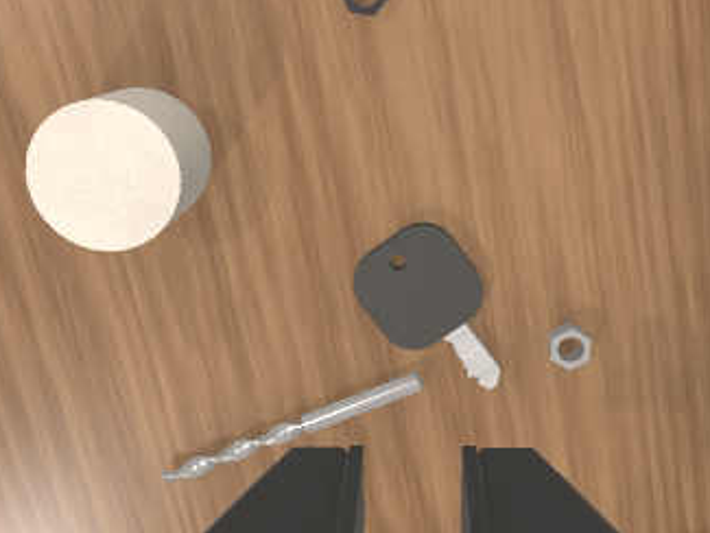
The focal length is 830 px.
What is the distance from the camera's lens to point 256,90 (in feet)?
0.646

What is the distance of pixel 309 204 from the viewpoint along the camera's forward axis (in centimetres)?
20.4

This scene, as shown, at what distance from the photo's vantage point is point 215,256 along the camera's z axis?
21.0 cm

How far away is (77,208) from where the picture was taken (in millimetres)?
182

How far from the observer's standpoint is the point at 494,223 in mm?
202

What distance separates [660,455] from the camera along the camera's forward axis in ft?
0.711

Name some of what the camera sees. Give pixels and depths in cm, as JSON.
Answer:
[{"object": "key", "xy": [427, 295], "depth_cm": 20.5}, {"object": "cap", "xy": [116, 167], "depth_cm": 17.8}, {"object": "nut", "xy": [573, 357], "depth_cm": 20.8}]

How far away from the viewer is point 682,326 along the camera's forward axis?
206 mm
